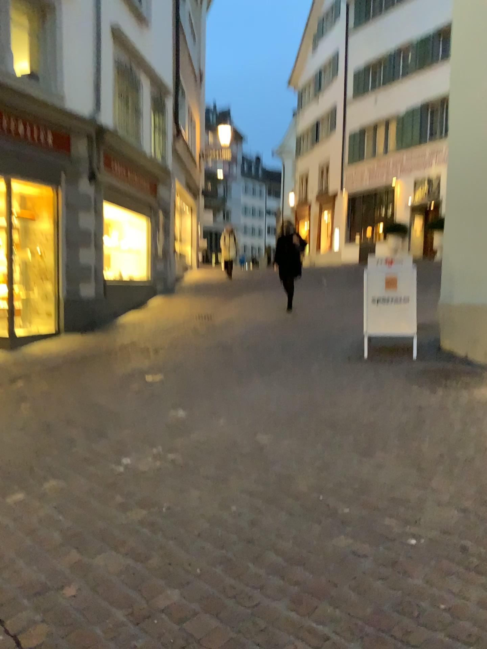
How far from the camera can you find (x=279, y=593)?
6.32 feet

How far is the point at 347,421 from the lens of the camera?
12.2 ft

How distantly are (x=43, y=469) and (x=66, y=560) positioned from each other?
114cm

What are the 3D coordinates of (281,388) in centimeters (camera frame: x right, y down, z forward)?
(32, 58, 438)

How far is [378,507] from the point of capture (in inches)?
98.5

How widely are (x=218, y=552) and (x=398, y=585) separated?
2.38 feet

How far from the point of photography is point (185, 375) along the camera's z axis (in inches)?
190

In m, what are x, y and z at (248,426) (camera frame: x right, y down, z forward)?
(0.04, 0.76, 3.73)

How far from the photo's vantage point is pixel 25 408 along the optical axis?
14.7 feet

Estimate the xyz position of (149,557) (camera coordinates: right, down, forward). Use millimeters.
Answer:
(-389, 1007, 2244)

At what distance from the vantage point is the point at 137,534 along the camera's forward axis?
2.43 meters

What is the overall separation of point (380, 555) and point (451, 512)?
0.52 m

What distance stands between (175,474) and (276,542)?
37.0 inches

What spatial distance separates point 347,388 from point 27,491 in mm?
2461

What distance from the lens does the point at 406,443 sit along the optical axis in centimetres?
329

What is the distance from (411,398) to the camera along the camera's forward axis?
13.3ft

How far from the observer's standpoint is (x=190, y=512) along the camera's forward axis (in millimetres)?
2596
